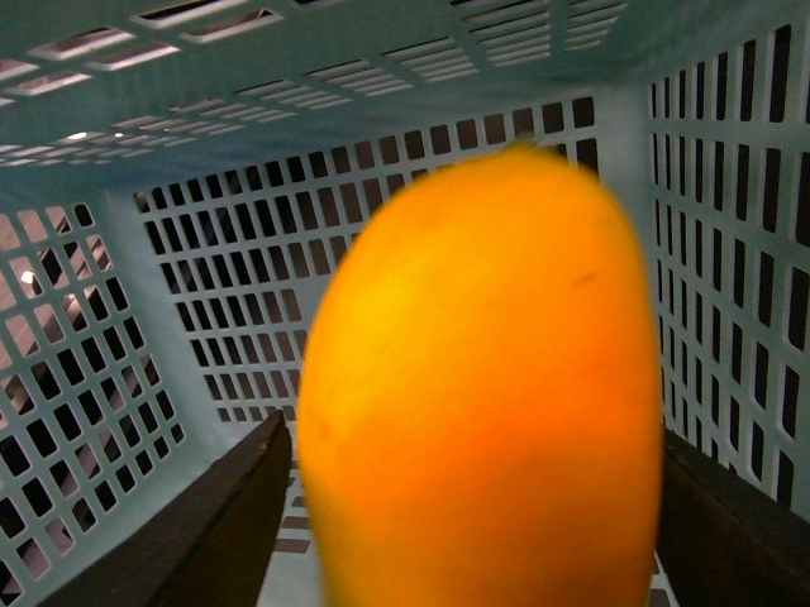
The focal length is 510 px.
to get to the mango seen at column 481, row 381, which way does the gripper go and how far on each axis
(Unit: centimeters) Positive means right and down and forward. +0.3, -2.6, -2.0
